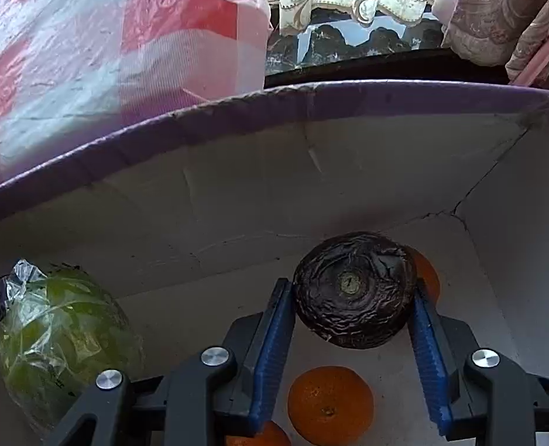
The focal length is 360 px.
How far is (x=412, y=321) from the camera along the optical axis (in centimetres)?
10.1

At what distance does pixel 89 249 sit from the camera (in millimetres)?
145

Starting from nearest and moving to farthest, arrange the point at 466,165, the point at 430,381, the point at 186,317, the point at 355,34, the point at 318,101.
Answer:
the point at 430,381 → the point at 318,101 → the point at 466,165 → the point at 186,317 → the point at 355,34

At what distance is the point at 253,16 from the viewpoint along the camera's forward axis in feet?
0.495

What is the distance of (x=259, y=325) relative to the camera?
0.096 metres

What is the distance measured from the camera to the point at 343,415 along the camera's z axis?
0.469ft

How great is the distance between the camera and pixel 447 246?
199 millimetres

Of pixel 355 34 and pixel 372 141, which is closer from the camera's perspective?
pixel 372 141

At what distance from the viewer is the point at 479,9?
2.311 feet

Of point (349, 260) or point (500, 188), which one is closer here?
point (349, 260)

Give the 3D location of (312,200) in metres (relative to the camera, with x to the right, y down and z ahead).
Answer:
(0.017, -0.010, 0.160)

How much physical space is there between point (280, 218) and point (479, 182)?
109 millimetres

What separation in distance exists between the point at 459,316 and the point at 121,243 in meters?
0.182

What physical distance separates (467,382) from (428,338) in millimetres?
18

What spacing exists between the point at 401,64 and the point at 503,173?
3.139 feet

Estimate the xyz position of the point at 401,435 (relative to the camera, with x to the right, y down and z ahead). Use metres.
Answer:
(0.062, 0.117, 0.162)

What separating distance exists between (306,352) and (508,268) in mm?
122

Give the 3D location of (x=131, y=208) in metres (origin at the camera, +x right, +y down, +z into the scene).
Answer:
(-0.055, -0.005, 0.131)

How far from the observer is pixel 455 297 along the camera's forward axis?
188mm

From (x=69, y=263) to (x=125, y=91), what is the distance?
3.29 inches

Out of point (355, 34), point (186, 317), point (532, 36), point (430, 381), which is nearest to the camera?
point (430, 381)

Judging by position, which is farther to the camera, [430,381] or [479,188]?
[479,188]

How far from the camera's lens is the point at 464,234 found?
20.0 cm
